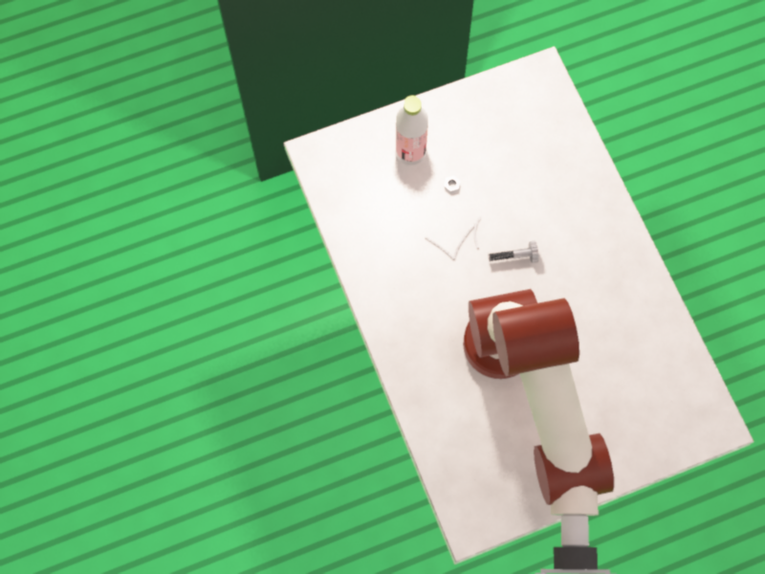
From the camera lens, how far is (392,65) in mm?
2880

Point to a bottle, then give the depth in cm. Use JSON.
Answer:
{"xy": [411, 132], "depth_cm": 210.4}

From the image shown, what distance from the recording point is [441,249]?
2.165m

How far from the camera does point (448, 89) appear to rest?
2.274 metres

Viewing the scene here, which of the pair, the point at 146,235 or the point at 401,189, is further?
the point at 146,235

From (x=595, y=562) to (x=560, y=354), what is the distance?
1.197 feet

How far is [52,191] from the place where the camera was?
124.75 inches

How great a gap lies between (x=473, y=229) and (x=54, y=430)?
4.269ft

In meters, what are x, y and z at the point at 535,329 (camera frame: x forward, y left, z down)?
(1.705, -0.210, 0.059)

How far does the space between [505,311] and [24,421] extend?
1631 mm

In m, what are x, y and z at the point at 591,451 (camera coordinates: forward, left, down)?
(1.884, -0.318, 0.249)

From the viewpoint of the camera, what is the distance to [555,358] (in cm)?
171.7

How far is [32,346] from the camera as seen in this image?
9.941ft

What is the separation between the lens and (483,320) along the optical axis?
6.395 feet

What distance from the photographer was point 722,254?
3.102 meters

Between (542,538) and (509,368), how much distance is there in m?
1.261

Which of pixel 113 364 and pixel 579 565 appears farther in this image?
pixel 113 364

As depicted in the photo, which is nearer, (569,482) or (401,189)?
(569,482)
